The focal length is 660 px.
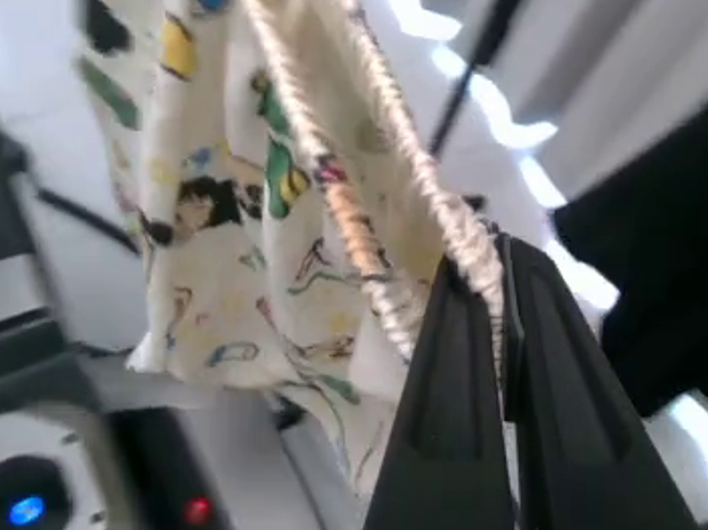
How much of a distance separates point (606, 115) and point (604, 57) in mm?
112

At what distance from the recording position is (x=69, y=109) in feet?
4.22

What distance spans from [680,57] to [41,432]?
1050 millimetres

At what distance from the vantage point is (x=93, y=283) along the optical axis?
3.709 ft

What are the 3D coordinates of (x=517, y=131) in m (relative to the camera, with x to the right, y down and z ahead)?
(0.374, -0.306, 1.463)

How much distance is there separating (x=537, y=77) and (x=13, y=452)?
1222 millimetres

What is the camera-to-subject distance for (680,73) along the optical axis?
3.397ft

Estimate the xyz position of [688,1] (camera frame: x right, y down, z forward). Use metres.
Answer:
(0.544, -0.433, 1.003)

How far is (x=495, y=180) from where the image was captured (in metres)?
1.40

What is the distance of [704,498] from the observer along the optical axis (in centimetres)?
110.5

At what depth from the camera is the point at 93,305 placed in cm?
110.9

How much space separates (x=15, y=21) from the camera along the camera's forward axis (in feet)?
4.50

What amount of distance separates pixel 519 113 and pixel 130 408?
1038 millimetres

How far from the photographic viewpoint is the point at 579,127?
51.20 inches

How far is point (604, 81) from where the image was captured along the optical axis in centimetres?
121.5

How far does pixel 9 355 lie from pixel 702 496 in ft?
3.70

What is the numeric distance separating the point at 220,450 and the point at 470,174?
84.0 centimetres

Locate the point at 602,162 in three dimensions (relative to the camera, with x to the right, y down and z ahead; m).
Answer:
(0.492, -0.205, 1.248)
